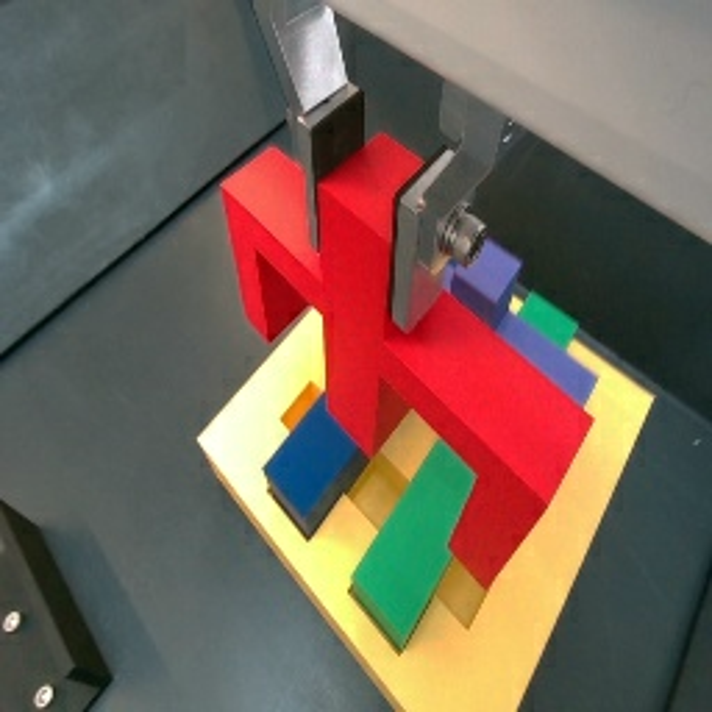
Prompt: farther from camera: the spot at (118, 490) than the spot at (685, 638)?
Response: Yes.

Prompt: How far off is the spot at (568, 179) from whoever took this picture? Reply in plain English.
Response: Approximately 351 mm.

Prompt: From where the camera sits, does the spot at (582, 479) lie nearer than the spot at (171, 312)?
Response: Yes.

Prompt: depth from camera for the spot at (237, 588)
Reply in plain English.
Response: Estimated at 313 mm.

